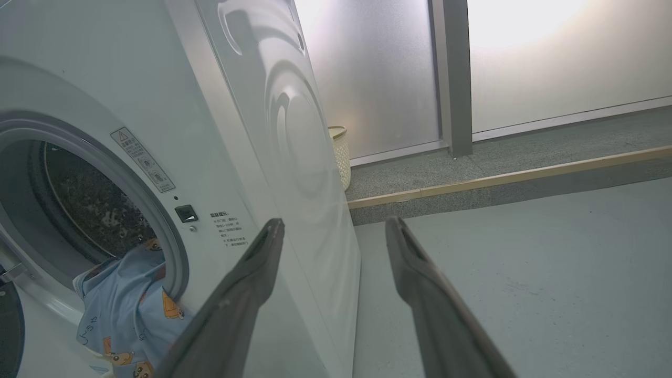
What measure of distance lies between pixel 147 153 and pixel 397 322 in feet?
2.23

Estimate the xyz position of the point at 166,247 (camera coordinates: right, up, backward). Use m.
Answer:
(-0.243, -0.086, -0.370)

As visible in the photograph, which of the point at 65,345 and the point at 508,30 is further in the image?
the point at 508,30

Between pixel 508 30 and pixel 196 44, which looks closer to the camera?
pixel 196 44

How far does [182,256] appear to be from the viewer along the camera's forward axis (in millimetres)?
380

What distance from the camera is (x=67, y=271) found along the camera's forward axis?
0.45 meters

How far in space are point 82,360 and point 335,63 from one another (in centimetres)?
127.0

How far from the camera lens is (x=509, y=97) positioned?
44.89 inches

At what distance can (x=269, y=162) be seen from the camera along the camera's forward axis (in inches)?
14.07

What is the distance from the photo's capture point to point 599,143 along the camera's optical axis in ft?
3.20

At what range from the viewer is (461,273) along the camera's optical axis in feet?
2.54

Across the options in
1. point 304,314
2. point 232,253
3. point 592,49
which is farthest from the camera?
point 592,49

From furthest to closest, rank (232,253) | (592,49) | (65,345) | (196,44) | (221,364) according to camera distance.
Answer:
(592,49) > (65,345) > (232,253) > (196,44) > (221,364)

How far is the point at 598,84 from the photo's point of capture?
107.1 cm

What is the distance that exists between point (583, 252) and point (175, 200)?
3.337 ft

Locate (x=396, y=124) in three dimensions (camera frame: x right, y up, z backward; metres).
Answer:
(0.301, 0.307, -1.245)

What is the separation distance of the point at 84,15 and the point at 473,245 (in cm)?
100.7

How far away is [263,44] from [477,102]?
1101 millimetres

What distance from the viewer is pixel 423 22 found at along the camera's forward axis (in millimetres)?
1038

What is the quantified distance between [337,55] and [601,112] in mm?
1214

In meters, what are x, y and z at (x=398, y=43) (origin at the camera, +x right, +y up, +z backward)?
(0.271, 0.614, -1.085)

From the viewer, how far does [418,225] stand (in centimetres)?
102.8

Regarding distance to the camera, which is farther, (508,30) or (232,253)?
(508,30)
